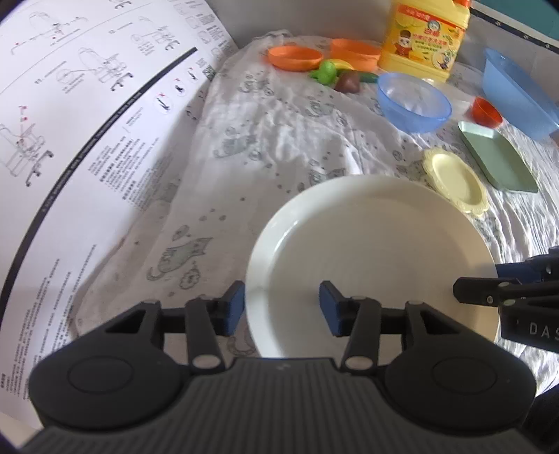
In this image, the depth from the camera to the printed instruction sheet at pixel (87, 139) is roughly 8 inches.
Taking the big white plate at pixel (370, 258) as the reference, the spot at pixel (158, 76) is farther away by 4 inches.
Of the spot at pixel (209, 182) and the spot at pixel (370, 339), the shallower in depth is the spot at pixel (370, 339).
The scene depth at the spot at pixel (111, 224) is 9 inches.
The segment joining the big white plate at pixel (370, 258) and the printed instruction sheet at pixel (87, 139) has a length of 11 inches.
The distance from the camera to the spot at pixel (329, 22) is 18 inches.
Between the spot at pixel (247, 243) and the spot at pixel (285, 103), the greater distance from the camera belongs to the spot at pixel (285, 103).
